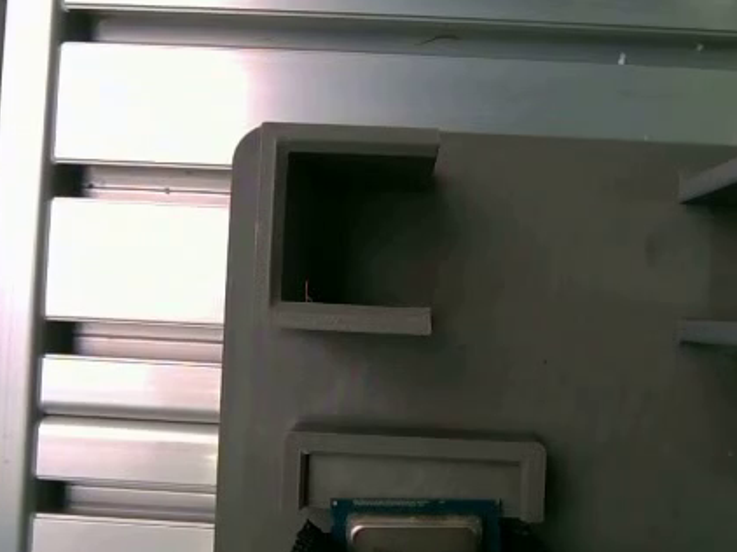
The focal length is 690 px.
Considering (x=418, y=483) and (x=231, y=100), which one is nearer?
(x=418, y=483)

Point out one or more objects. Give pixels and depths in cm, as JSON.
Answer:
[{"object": "grey fixture", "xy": [624, 451], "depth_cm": 16.2}]

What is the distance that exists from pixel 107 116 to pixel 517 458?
0.131 meters

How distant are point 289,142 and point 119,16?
0.271ft

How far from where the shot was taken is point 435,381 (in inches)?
6.48

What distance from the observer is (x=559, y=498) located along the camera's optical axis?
0.533 ft

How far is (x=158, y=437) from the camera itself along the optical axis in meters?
0.174

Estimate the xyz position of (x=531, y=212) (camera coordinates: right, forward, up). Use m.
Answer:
(0.039, 0.165, 0.015)

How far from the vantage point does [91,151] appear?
0.176m

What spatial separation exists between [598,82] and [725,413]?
86mm

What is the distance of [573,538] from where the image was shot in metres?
0.162

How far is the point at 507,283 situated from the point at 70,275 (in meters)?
0.109

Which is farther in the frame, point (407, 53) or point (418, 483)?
point (407, 53)

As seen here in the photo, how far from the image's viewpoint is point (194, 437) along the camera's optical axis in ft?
0.568

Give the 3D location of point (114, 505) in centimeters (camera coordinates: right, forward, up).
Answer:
(-6.4, 17.5, -5.8)

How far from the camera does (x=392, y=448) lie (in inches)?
6.08

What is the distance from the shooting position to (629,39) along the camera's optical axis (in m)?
0.174
